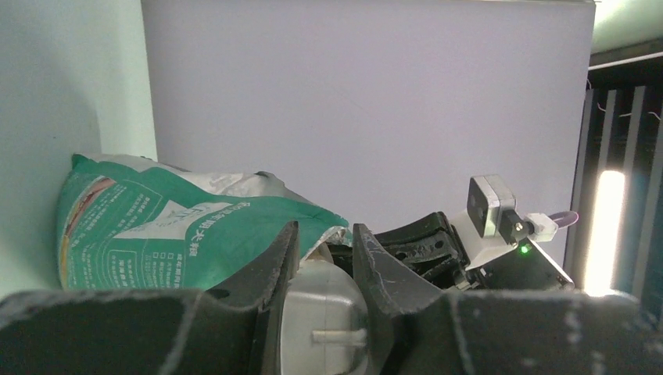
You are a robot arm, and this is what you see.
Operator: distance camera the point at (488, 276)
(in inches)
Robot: 12.3
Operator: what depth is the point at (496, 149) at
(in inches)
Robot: 30.8
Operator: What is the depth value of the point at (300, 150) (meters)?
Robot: 0.731
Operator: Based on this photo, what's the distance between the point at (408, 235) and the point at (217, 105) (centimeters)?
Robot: 54.3
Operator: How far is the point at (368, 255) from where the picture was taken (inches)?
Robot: 4.0
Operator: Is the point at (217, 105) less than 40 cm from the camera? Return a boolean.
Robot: False
